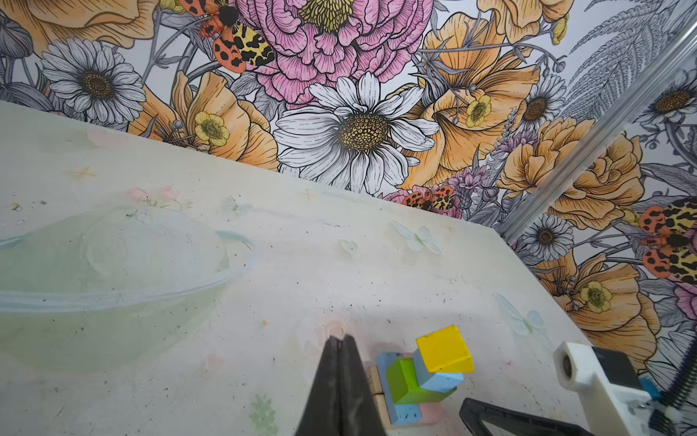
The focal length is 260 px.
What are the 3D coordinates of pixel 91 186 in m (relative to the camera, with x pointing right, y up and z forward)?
(-0.334, 0.039, 0.330)

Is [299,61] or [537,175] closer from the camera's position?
[299,61]

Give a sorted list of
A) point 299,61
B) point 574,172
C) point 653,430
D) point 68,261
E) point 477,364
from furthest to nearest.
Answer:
1. point 574,172
2. point 299,61
3. point 477,364
4. point 68,261
5. point 653,430

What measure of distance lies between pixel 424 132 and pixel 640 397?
466 millimetres

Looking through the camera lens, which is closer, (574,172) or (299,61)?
(299,61)

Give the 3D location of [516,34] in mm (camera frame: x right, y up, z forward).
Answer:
(312, 320, 484)

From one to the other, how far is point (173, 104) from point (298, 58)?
0.225m

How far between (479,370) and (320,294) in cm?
24.6

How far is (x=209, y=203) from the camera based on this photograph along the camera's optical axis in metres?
0.393

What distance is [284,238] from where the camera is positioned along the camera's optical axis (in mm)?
409

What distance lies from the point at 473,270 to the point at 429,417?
36.0cm

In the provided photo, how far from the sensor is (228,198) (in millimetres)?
419

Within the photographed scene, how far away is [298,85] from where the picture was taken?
0.455 metres

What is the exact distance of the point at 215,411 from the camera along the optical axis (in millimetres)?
231

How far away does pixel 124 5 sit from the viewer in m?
0.344

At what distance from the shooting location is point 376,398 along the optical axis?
282 mm

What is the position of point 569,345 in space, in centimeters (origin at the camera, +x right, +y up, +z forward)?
(19.7, -10.6, 24.8)

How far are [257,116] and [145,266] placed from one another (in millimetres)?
296

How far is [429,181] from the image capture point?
0.656m

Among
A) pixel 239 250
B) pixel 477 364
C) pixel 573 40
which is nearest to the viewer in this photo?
pixel 239 250

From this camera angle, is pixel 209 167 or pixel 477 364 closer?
pixel 477 364

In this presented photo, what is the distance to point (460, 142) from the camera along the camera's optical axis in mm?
603

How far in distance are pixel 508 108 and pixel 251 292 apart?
0.614 meters
